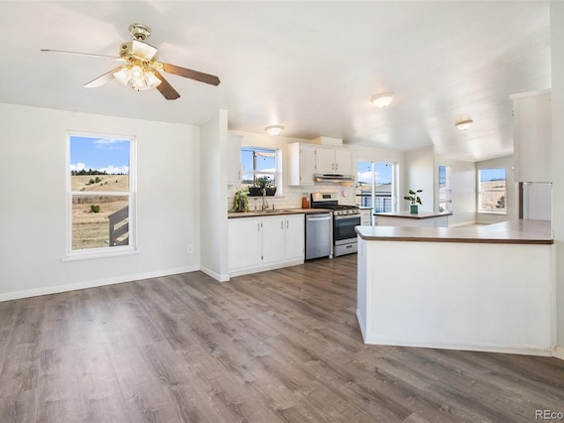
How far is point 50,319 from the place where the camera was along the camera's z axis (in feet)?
10.2

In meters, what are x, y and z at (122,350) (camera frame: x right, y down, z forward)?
(-1.31, 1.14, 2.48)

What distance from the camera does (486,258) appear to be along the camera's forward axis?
238cm

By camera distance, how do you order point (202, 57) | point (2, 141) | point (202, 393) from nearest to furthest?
point (202, 393) → point (202, 57) → point (2, 141)

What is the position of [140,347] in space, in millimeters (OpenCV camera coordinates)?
(-1188, 1137, 2531)

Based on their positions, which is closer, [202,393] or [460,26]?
[202,393]

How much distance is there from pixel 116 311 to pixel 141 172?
208 centimetres

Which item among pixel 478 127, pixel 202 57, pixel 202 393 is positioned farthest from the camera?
pixel 478 127

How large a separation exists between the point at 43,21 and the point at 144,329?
270 cm

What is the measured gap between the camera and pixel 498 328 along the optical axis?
7.75ft

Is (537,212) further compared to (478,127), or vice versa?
(478,127)

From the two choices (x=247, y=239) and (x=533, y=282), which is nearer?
(x=533, y=282)

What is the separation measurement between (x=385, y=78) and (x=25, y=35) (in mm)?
3584

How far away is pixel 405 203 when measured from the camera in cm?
792

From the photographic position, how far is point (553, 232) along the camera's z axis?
229 centimetres

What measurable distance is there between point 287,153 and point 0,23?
4347mm

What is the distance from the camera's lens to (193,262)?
5.02m

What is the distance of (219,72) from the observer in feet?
10.8

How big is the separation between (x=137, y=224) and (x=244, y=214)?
160 cm

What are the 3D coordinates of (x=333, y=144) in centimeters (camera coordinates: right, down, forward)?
(109, -143, 644)

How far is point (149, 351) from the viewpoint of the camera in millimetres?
2467

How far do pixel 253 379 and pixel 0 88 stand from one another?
3969 mm

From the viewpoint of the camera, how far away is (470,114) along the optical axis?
16.6 feet
